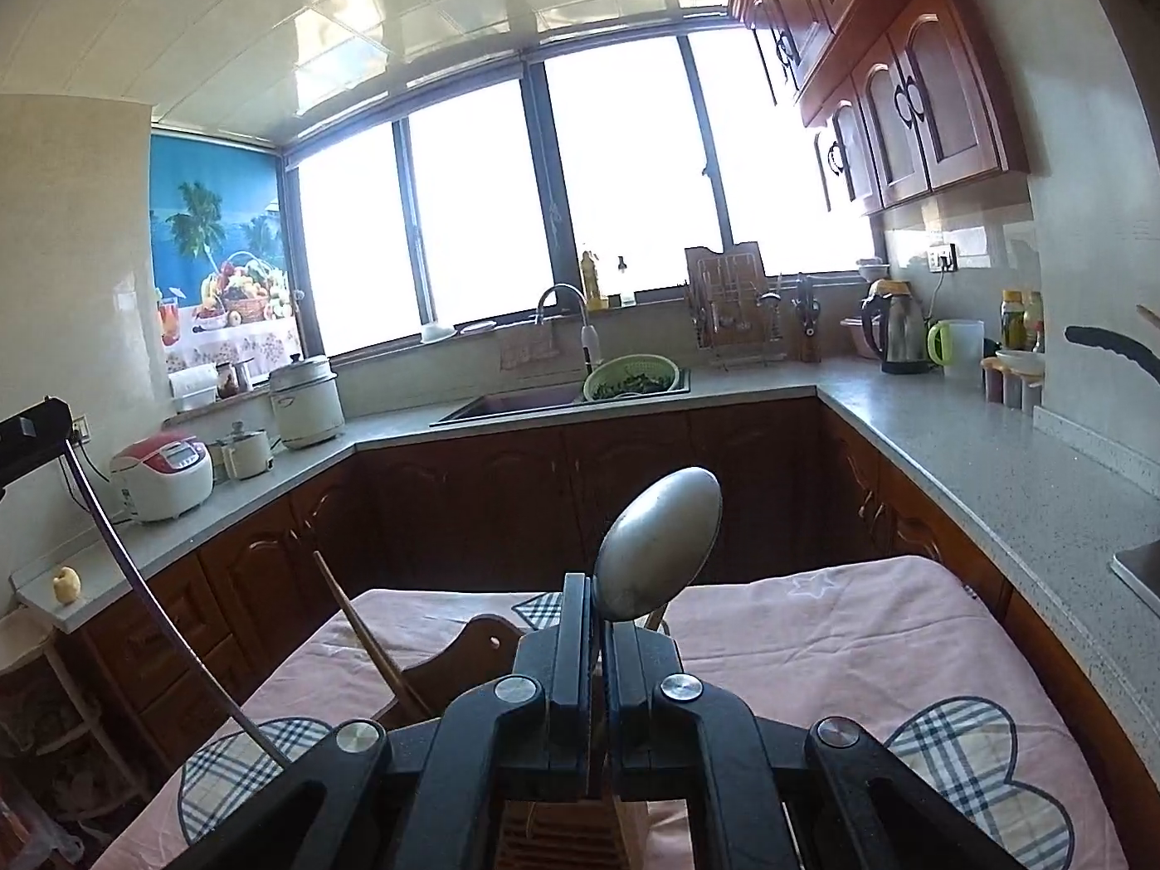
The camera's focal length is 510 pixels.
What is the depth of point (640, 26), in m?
1.585
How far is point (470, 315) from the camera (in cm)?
217.2
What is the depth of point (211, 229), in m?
1.590
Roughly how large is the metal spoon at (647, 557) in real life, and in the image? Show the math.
Physical span ≈ 3.9 cm
Edge pixels: (603, 616), (712, 474)
Apparent span = sqrt((712 - 603)^2 + (616 - 474)^2) = 179 px
